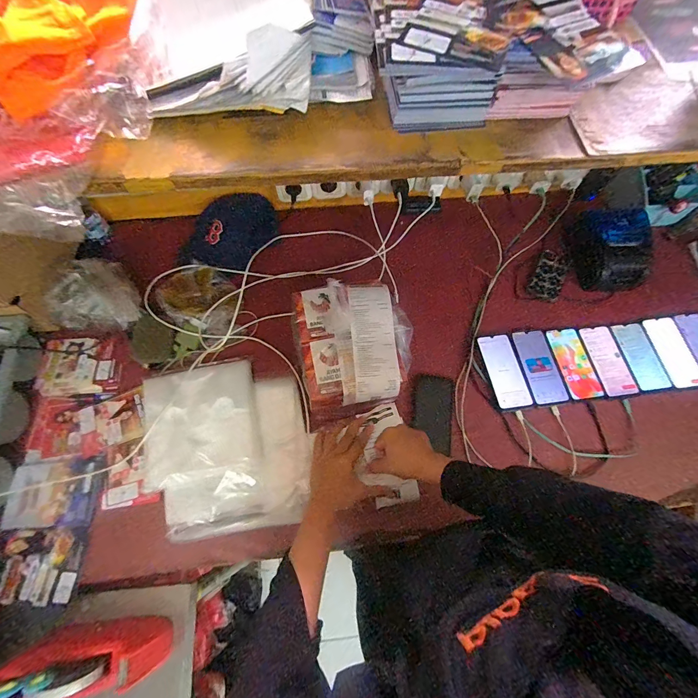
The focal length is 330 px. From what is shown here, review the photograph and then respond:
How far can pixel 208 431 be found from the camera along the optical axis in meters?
0.621

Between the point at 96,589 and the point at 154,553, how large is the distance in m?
0.099

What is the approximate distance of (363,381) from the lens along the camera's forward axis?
58.0 centimetres

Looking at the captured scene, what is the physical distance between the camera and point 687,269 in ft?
2.746

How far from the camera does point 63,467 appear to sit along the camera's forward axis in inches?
24.48

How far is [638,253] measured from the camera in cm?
80.0

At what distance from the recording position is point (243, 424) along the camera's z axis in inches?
24.97

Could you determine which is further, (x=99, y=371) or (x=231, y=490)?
(x=99, y=371)

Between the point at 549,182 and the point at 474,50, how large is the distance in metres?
0.602

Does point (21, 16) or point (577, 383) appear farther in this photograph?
point (577, 383)

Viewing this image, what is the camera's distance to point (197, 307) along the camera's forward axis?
72.2 cm

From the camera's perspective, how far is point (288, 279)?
797mm

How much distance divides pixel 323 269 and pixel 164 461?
20.76 inches

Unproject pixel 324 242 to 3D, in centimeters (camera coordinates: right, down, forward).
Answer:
(-5.9, -26.0, 80.7)

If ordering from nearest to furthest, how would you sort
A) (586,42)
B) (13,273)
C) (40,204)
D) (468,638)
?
(468,638), (40,204), (586,42), (13,273)

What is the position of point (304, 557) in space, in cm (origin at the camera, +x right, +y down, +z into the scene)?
(-5.9, 27.2, 43.3)

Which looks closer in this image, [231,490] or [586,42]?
[586,42]

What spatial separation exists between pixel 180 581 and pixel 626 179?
130.0 cm

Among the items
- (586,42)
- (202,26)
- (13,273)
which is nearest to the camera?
(586,42)

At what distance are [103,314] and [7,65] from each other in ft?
1.593

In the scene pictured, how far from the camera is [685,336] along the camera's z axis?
77.1 centimetres

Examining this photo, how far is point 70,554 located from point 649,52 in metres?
1.164

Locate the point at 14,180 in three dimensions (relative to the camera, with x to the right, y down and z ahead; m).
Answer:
(-0.290, -0.146, 0.287)
